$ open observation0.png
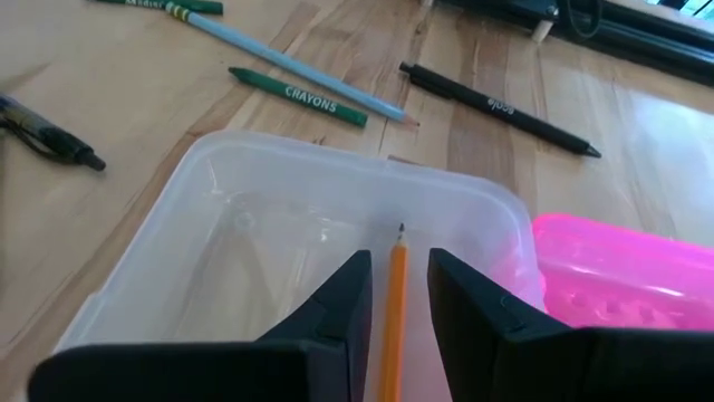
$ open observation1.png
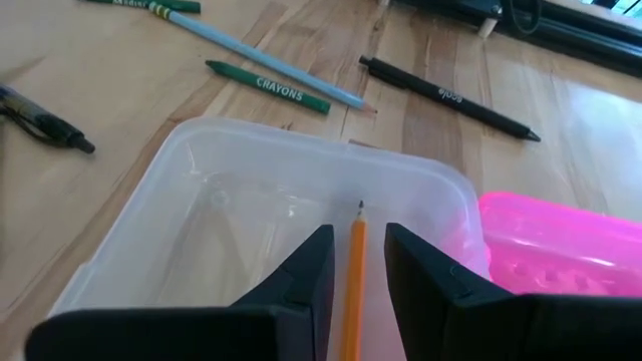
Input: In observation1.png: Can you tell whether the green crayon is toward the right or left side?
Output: left
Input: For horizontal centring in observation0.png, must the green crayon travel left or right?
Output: right
